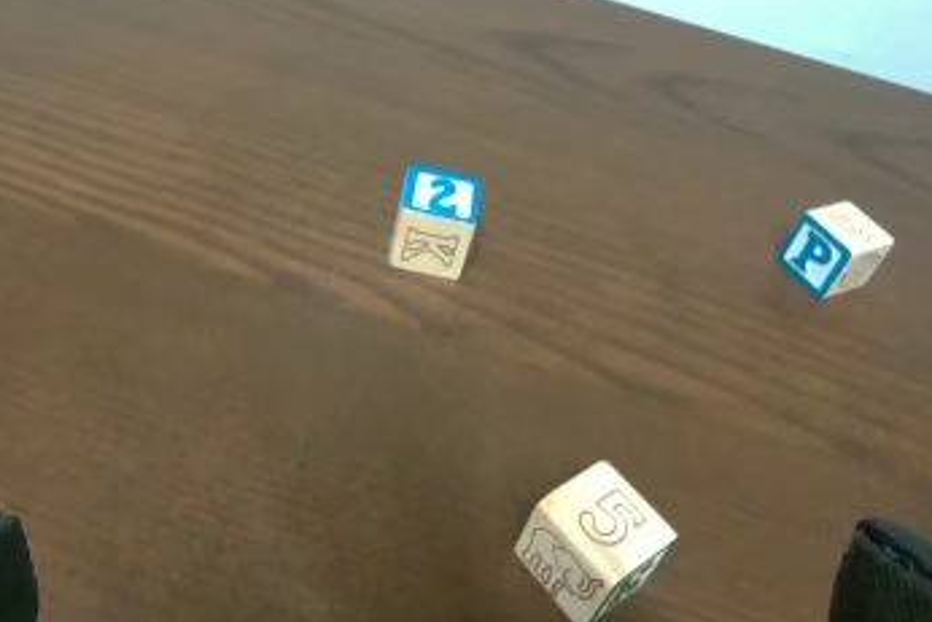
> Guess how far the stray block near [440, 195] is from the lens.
33.5cm
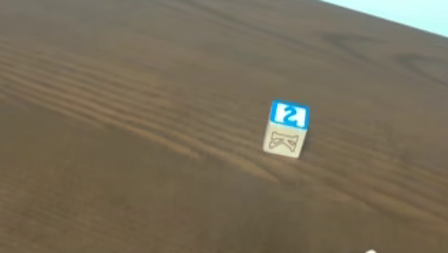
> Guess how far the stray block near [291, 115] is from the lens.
33.5cm
